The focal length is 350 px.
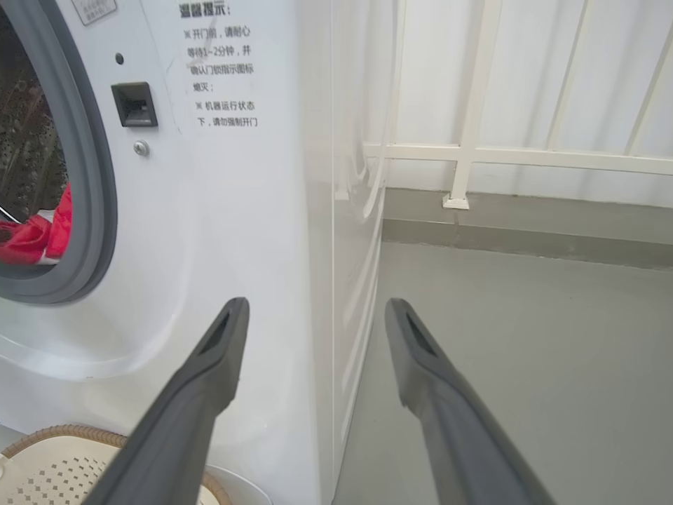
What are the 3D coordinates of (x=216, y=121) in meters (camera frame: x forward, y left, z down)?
(0.154, 0.054, -0.059)

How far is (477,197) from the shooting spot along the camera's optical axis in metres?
1.13

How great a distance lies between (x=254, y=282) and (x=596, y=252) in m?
1.02

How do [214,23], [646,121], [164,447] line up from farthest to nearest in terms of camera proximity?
[646,121]
[214,23]
[164,447]

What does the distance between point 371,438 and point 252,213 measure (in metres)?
0.44

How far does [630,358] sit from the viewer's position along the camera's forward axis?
64.4 cm

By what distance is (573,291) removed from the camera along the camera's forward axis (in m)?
0.83

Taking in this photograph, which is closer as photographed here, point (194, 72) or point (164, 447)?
point (164, 447)

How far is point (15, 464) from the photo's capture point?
1.039 ft

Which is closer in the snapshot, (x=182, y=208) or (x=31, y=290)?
(x=182, y=208)

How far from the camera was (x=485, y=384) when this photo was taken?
1.921ft

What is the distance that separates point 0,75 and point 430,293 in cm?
85.9

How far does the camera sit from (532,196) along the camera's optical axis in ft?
3.67

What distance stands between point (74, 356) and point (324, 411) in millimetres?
256

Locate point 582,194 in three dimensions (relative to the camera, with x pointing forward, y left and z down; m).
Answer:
(1.081, -0.721, -0.169)

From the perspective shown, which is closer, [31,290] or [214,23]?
[214,23]

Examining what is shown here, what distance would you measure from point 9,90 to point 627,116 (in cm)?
129.8

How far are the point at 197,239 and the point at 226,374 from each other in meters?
0.13

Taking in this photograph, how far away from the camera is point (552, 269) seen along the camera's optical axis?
91.3cm

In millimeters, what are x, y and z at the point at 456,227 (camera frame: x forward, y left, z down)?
(979, -323, -67)

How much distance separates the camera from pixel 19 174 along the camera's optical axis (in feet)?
1.55

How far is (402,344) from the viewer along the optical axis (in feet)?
0.30

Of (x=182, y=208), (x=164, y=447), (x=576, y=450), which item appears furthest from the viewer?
(x=576, y=450)
